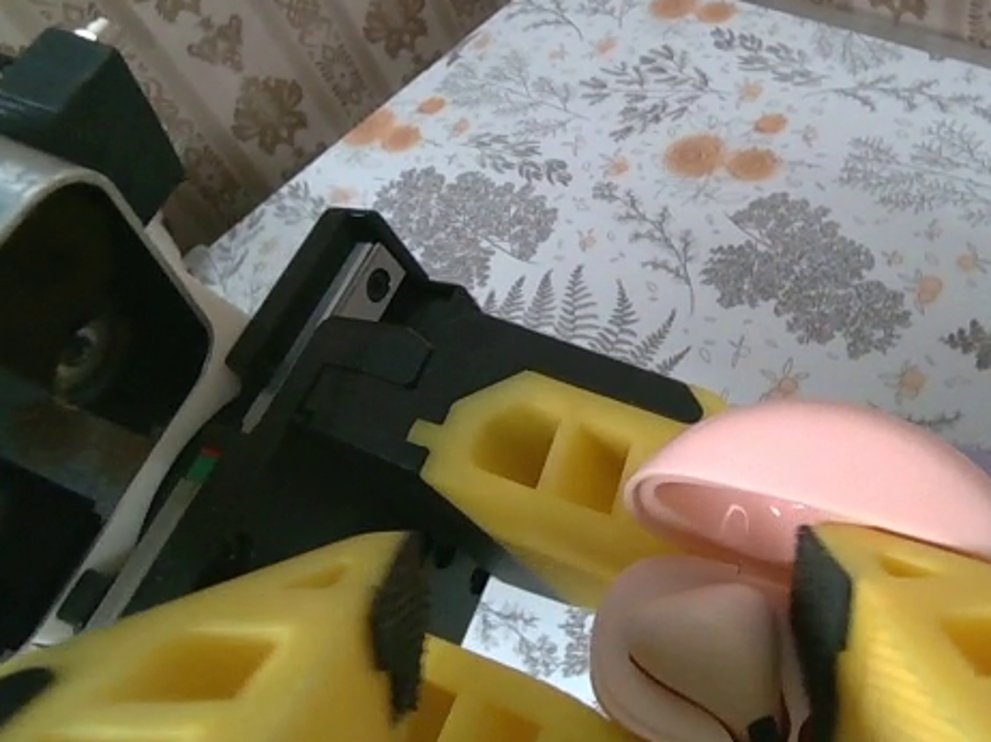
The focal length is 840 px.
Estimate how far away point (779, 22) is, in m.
0.631
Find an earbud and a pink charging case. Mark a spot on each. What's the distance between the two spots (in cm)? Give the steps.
Earbud: pixel (704, 642), depth ≈ 9.1 cm
Pink charging case: pixel (756, 475), depth ≈ 8.8 cm
Difference in the image plane ≈ 2.0 cm
Depth difference = 9.1 - 8.8 = 0.3 cm
Straight-line distance = √(difference in the image plane² + depth difference²) = √(2.0² + 0.3²) = 2.0 cm
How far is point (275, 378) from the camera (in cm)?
12.7
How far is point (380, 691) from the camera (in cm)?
8.1
